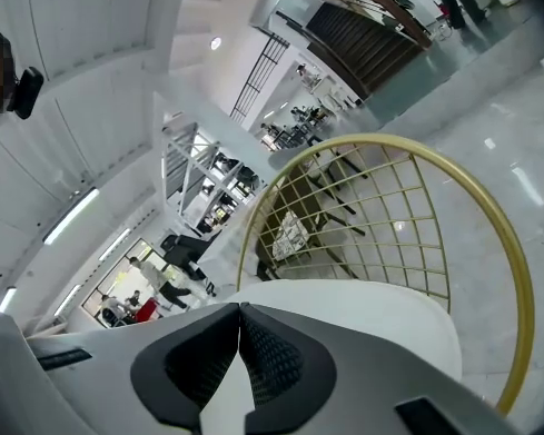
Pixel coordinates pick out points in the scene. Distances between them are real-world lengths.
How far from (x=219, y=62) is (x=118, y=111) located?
235.55 inches

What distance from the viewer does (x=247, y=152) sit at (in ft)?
5.60

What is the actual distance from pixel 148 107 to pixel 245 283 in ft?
8.54

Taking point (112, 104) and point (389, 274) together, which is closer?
point (389, 274)

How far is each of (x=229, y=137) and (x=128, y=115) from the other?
1610mm

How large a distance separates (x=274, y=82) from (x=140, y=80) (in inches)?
219.63

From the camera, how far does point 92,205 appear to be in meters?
1.98

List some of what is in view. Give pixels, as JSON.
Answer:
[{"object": "cushion", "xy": [362, 317]}, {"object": "chair", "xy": [513, 267]}]

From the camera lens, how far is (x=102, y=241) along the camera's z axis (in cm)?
266.5

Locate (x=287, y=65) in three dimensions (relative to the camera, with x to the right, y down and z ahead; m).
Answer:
(0.751, -5.295, 4.753)

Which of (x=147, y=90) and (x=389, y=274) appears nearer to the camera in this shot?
(x=389, y=274)

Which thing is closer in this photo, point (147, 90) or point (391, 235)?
point (391, 235)

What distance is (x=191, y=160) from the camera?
1.50m

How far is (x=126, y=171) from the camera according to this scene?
2.17 meters

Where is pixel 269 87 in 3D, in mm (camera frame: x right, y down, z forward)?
(82, -5059, 5637)

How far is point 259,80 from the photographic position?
5.54 metres

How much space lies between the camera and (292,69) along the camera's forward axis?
5008mm

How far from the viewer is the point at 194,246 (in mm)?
1673
